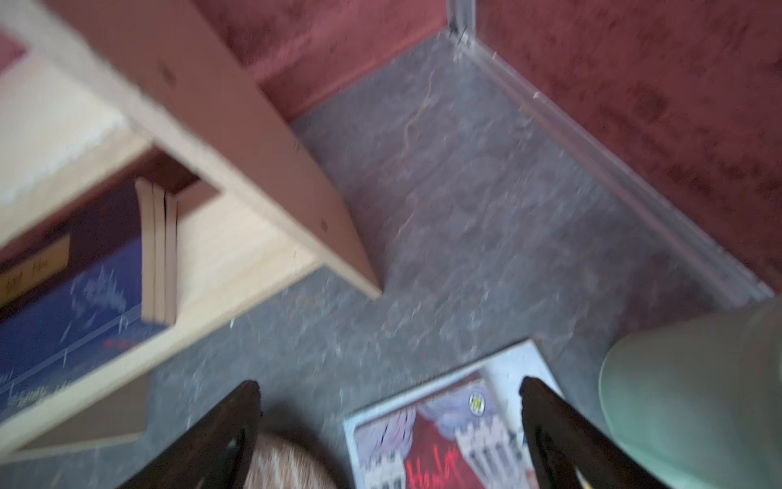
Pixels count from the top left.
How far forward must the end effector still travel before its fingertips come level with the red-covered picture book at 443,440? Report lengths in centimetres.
7.6 centimetres

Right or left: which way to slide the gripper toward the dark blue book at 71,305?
left

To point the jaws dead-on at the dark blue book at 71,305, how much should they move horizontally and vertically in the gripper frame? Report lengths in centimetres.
25.4 centimetres left, then 5.4 centimetres down

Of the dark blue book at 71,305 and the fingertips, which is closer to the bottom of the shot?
the fingertips

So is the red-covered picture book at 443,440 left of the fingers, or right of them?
right

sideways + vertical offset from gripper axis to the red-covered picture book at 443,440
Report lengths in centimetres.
4.8 centimetres right, then 15.9 centimetres down

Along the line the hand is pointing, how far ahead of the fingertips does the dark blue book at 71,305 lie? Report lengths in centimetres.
11.0 centimetres

